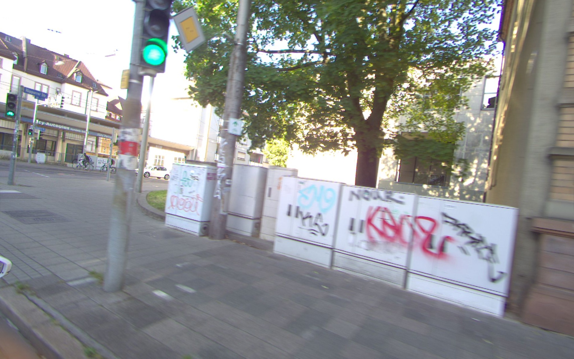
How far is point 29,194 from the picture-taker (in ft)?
29.9

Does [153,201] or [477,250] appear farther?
[153,201]

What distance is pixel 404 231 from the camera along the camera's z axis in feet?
14.2

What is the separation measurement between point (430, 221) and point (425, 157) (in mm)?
2987

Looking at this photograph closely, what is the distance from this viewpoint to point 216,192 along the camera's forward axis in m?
5.87

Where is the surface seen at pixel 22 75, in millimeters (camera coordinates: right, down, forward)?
(-42423, -17155, 47111)

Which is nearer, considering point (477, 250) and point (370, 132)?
point (477, 250)

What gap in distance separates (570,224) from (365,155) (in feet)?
19.4

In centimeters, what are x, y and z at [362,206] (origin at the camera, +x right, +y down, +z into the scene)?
(118, 29, 465)

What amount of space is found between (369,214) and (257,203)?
255 cm

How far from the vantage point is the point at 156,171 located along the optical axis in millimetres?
34187

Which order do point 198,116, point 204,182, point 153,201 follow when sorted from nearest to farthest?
point 204,182
point 153,201
point 198,116

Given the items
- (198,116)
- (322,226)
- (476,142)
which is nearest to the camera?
(322,226)

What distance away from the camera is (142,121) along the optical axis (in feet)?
10.3

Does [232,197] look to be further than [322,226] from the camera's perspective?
Yes

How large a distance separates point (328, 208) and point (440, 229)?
66.1 inches

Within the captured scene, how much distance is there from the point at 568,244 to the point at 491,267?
2.76ft

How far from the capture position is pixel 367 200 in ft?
15.2

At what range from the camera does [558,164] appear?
143 inches

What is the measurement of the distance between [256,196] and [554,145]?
4779 mm

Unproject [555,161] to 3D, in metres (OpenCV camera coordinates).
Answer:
(3.35, -0.32, 3.69)

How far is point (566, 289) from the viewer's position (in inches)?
137

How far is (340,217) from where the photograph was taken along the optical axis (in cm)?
483
